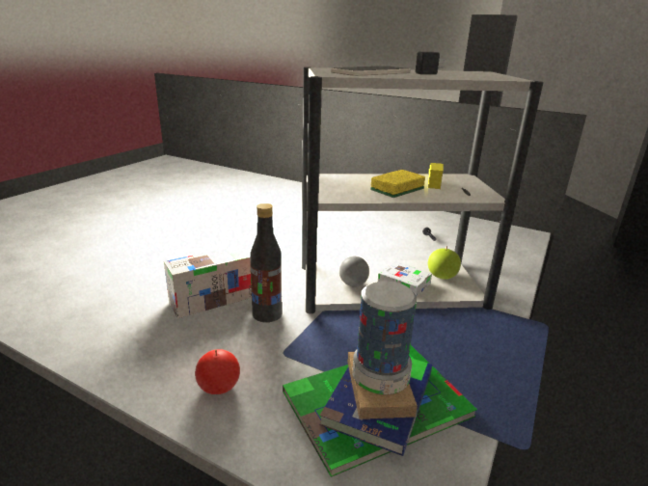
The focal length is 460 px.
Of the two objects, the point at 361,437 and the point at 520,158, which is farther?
the point at 520,158

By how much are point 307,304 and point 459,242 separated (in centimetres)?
41.9

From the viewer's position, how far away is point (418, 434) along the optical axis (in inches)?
25.12

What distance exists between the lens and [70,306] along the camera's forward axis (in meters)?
0.915

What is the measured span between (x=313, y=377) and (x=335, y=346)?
4.17 inches

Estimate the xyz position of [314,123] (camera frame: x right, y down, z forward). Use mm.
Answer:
(-15, -197, 756)

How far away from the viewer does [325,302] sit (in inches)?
36.54

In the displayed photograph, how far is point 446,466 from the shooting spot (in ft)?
1.991

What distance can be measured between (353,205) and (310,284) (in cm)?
17.7

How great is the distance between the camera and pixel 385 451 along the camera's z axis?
61.9 centimetres

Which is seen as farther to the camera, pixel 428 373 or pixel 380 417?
pixel 428 373

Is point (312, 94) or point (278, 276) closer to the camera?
point (312, 94)

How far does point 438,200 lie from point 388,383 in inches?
15.08

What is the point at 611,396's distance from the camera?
1990 millimetres

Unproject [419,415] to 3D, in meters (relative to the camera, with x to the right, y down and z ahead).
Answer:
(0.140, 0.251, 0.666)

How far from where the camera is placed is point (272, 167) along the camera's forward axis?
173.1cm

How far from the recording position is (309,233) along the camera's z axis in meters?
0.843

